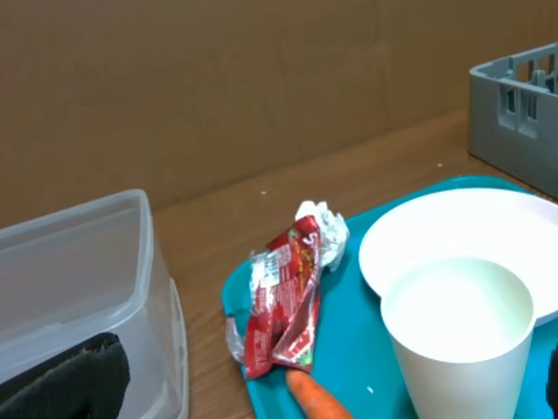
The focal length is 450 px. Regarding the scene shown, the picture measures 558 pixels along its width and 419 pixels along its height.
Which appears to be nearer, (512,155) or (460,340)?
(460,340)

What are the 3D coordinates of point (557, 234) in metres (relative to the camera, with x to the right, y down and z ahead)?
(0.236, 0.022, 0.349)

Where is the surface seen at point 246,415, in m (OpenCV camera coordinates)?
(-0.020, 0.138, 0.304)

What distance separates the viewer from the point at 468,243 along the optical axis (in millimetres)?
384

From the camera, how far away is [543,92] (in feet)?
1.300

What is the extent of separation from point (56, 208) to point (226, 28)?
318 millimetres

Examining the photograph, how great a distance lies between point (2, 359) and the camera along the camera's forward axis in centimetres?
43.1

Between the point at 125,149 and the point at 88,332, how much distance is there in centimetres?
25.7

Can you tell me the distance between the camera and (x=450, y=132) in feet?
2.039

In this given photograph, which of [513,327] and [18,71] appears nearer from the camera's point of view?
[513,327]

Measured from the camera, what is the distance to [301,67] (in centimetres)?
60.7

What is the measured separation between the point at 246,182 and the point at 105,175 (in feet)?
0.594

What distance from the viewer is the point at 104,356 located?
9.3 centimetres

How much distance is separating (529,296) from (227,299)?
9.83 inches

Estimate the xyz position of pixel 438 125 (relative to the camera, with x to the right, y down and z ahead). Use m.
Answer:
(0.245, -0.129, 0.654)

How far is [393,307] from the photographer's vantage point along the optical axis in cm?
23.3

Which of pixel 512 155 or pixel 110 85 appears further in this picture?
pixel 110 85

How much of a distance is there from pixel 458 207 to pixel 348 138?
280 mm

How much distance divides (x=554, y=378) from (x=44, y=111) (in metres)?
0.599

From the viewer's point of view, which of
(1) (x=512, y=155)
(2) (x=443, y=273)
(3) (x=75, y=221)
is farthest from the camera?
(1) (x=512, y=155)

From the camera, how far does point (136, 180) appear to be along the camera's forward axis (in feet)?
2.031

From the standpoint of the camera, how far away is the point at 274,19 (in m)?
0.573

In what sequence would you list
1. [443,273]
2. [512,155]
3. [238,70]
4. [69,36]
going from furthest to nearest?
[238,70] → [69,36] → [512,155] → [443,273]
